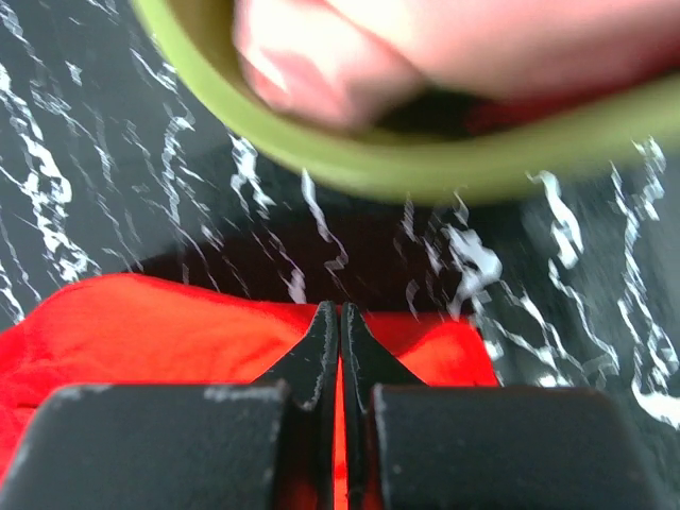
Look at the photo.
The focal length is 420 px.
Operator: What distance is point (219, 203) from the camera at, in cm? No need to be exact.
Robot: 31 centimetres
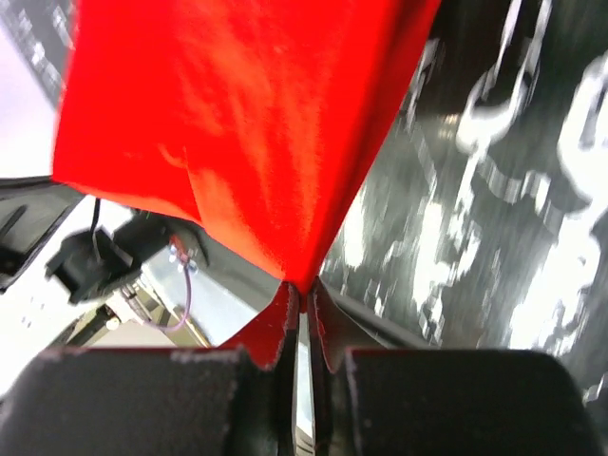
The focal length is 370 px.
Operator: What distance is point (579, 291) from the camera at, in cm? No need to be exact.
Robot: 18 centimetres
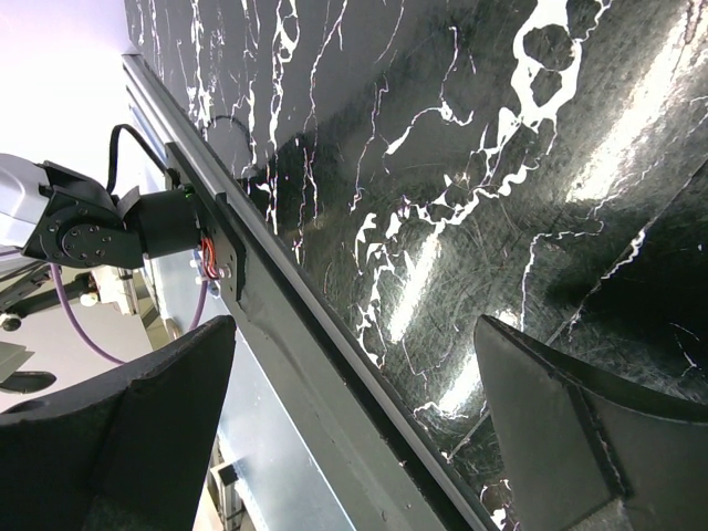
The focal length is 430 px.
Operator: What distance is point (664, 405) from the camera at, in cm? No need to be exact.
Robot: 7 centimetres
